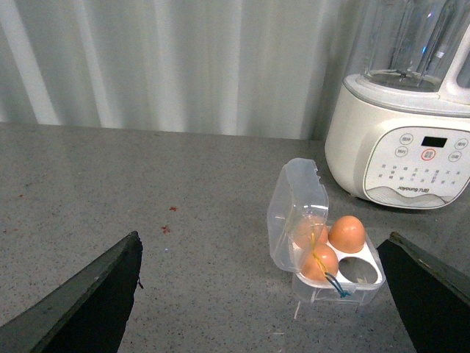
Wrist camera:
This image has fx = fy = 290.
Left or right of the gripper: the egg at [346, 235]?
Right.
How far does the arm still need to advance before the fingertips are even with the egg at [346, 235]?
188 mm.
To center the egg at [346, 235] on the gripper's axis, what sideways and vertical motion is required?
124 mm to the right and 158 mm down.
